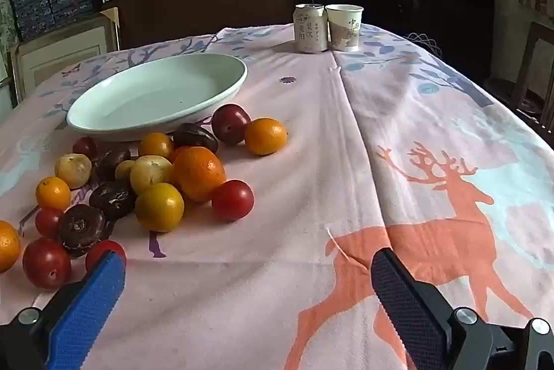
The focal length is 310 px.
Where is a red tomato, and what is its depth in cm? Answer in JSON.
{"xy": [234, 199], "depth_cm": 22.1}
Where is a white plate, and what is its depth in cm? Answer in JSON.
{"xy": [162, 94], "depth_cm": 43.7}
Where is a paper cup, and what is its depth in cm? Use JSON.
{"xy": [342, 17], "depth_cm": 49.3}
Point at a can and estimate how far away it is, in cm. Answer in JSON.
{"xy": [309, 15], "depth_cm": 50.1}
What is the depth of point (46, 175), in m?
0.31
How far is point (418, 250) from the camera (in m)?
0.18
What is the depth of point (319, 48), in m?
0.54
